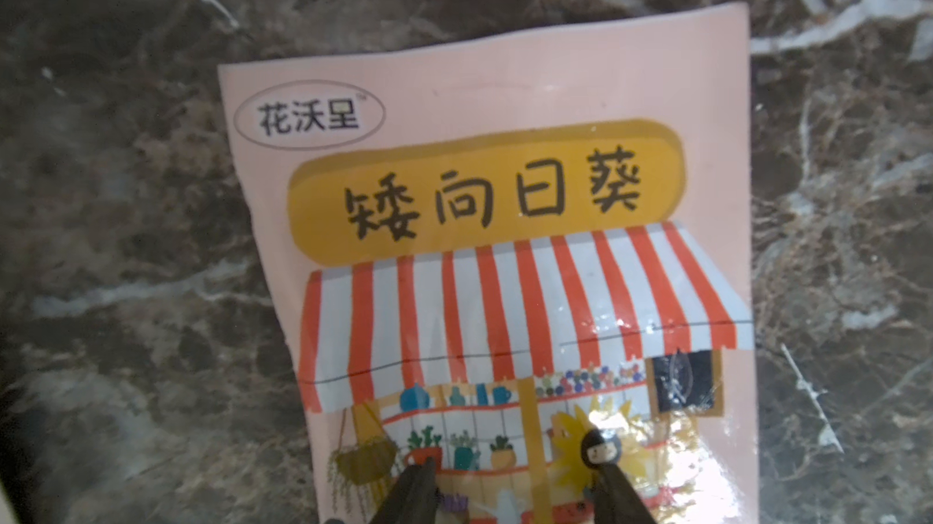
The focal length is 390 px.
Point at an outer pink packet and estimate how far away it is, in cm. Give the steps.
Pixel: (454, 360)
Endpoints: (279, 318), (748, 308)
Span in pixels = √((748 − 279)² + (318 − 308)²) = 469 px
Actual span ≈ 11.4 cm
Distance = focal length × actual span ÷ span in pixels = 390 × 11.4 ÷ 469 = 9.5 cm
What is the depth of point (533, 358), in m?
0.092
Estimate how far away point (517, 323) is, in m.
0.092
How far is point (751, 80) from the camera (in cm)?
9.5
